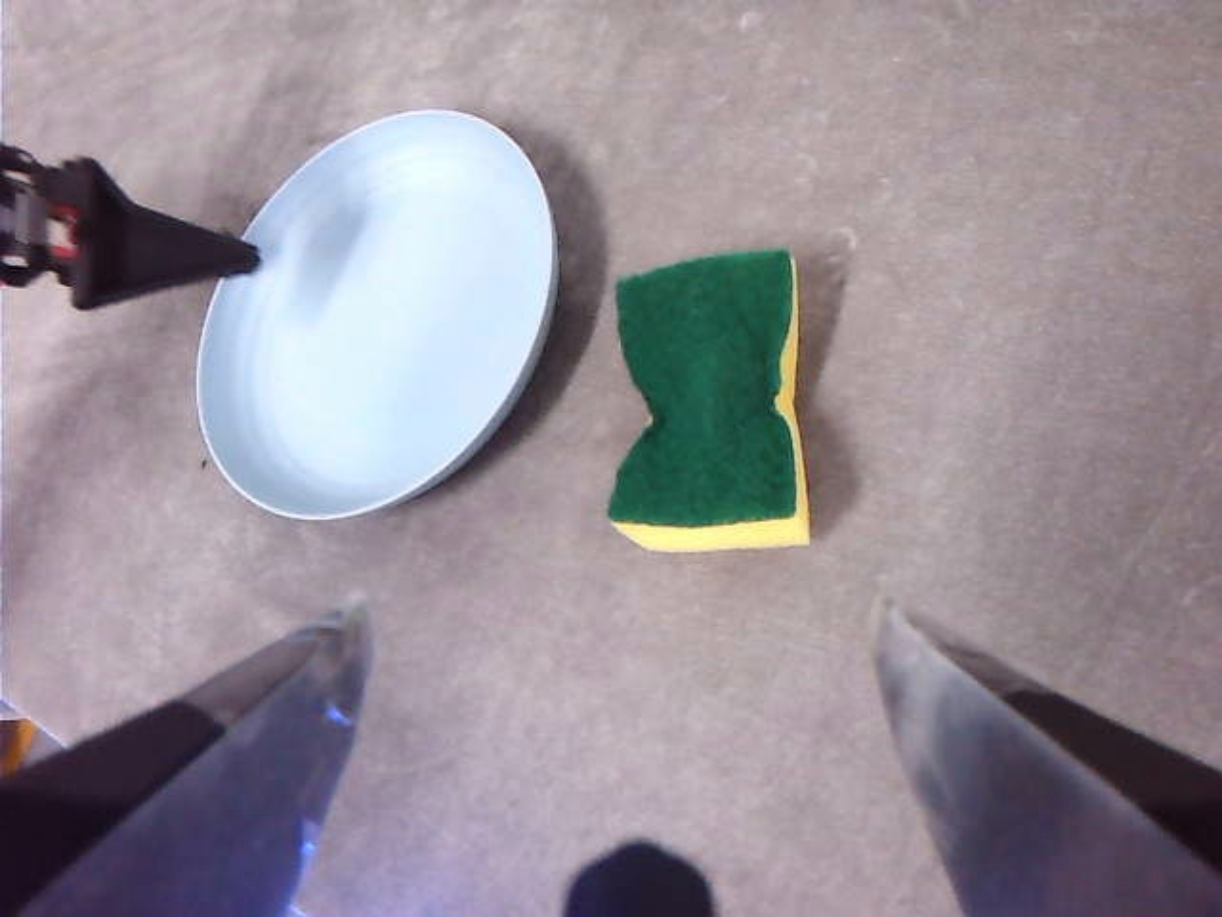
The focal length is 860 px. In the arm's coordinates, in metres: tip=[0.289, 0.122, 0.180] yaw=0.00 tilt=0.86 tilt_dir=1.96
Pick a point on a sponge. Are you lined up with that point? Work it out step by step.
Sponge: at (711, 478)
Where the gripper would land if lowered straight down: (833, 731)
Gap right in the image ≈ -0.026 m
Gap up in the image ≈ 0.077 m
Image right, in the arm's axes = (cos(yaw), sin(yaw)) = (cos(0.00), sin(0.00)) = (1.000, 0.000)
Image up, in the arm's axes = (-sin(yaw), cos(yaw)) = (0.000, 1.000)
Move = gap right * image right + gap up * image up = -0.026 * (1.000, 0.000) + 0.077 * (0.000, 1.000) = (-0.026, 0.077) m
New position = tip + move = (0.289, 0.122) + (-0.026, 0.077) = (0.263, 0.199) m
Distance to move = sqrt((-0.026)^2 + 0.077^2) = 0.081 m
Lined up (within 0.02 m)? 0.081 >= 0.02, so no
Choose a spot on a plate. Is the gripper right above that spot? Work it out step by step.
Plate: at (363, 362)
Where the gripper would land if lowered straight down: (833, 731)
Gap right in the image ≈ -0.207 m
Gap up in the image ≈ 0.174 m
Image right, in the arm's axes = (cos(yaw), sin(yaw)) = (cos(0.00), sin(0.00)) = (1.000, 0.000)
Image up, in the arm's axes = (-sin(yaw), cos(yaw)) = (0.000, 1.000)
Move = gap right * image right + gap up * image up = -0.207 * (1.000, 0.000) + 0.174 * (0.000, 1.000) = (-0.207, 0.174) m
New position = tip + move = (0.289, 0.122) + (-0.207, 0.174) = (0.082, 0.296) m
Distance to move = sqrt((-0.207)^2 + 0.174^2) = 0.270 m
Lined up (within 0.02 m)? 0.270 >= 0.02, so no
